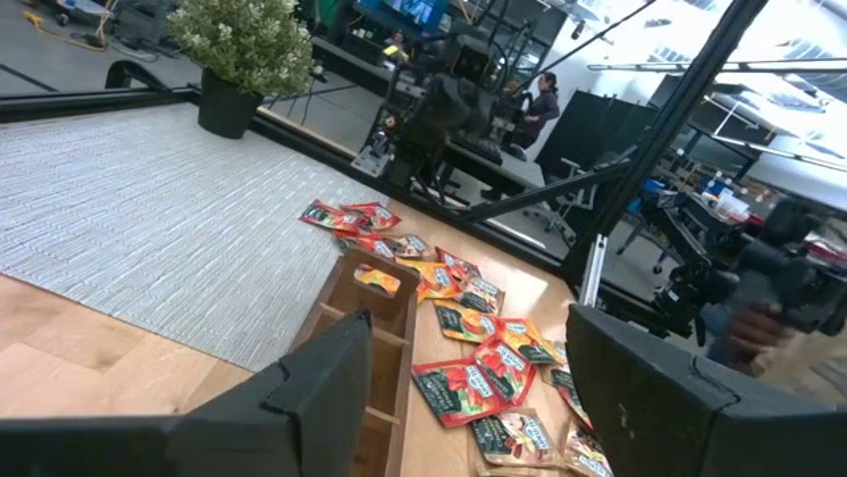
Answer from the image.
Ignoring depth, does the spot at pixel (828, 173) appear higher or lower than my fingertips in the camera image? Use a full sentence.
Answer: The spot at pixel (828, 173) is higher in the camera image.
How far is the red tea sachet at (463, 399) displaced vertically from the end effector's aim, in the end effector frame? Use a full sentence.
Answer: In the gripper frame, the vertical correction needed to align with the red tea sachet at (463, 399) is 0.189 m down.
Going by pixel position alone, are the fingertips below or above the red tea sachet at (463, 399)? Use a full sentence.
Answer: The fingertips appear above the red tea sachet at (463, 399) in the picture.
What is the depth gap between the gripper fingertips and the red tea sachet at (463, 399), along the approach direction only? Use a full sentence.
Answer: The gripper's remaining advance to be level with the red tea sachet at (463, 399) is 0.194 m.
